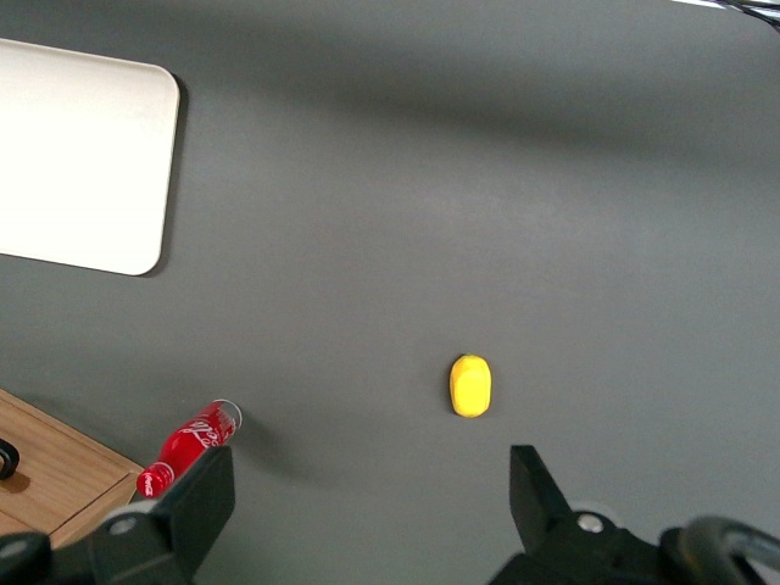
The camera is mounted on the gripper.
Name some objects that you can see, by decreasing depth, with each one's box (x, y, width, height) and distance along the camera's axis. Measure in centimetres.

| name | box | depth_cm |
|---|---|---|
| white tray | [0, 39, 179, 236] | 59.8 |
| yellow plastic object | [450, 355, 41, 63] | 58.5 |
| red soda bottle | [136, 400, 105, 97] | 55.9 |
| wooden box | [0, 390, 141, 157] | 54.0 |

